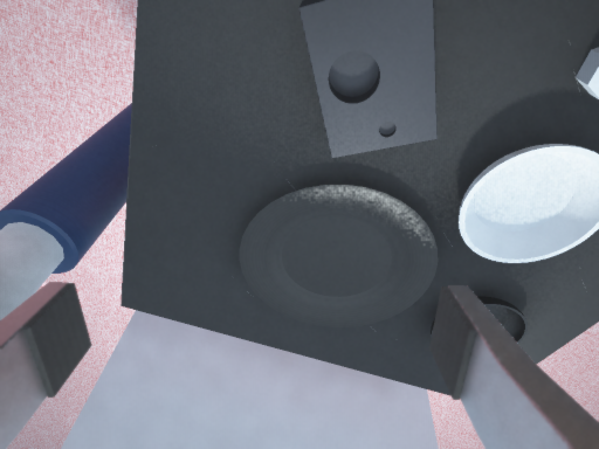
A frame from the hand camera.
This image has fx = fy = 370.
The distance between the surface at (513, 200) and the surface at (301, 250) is 201mm.
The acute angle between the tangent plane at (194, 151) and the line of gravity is 90 deg.
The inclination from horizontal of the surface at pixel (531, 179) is 0 deg.
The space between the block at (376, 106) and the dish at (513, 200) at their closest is 51mm.
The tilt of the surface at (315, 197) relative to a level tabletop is 10 deg.
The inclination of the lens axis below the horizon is 51 deg.
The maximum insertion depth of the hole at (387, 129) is 4mm.
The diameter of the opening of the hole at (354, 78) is 35mm.
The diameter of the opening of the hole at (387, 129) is 12mm.
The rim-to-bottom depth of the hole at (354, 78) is 14mm.
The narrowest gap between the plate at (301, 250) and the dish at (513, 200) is 25mm.
